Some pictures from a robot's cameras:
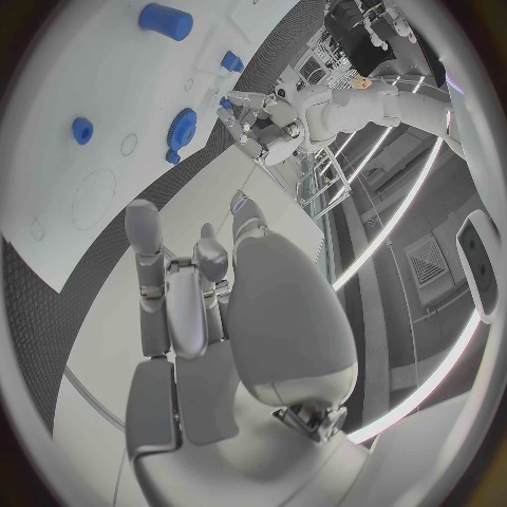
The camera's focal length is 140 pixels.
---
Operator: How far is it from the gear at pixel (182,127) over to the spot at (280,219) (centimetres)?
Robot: I get 118.7 centimetres.
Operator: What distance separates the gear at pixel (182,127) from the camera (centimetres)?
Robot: I'd estimate 17.2 centimetres.
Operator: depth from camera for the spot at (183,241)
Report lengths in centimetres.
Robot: 102.3 centimetres, roughly.
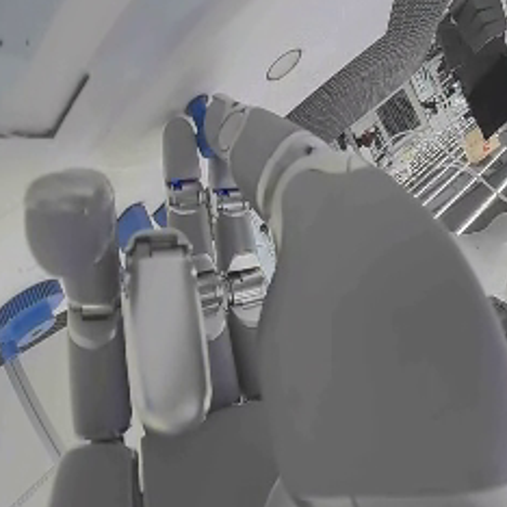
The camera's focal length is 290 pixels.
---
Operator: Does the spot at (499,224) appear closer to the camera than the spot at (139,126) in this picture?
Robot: no
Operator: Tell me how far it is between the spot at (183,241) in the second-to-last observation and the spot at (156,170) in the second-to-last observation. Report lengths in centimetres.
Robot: I'd say 89.1 centimetres.
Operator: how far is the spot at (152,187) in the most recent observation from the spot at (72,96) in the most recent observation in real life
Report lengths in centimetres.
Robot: That's roughly 9.7 centimetres.
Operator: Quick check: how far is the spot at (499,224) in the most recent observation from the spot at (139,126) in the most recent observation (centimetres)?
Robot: Roughly 48.2 centimetres.
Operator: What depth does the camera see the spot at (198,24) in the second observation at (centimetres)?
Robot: 7.9 centimetres from the camera.
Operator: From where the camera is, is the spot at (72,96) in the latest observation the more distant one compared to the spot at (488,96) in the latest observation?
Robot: no
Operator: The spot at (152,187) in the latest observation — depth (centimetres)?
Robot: Looks like 16.5 centimetres.
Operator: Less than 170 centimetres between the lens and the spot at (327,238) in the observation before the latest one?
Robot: no
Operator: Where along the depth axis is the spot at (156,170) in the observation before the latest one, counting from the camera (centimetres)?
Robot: About 20.0 centimetres from the camera.
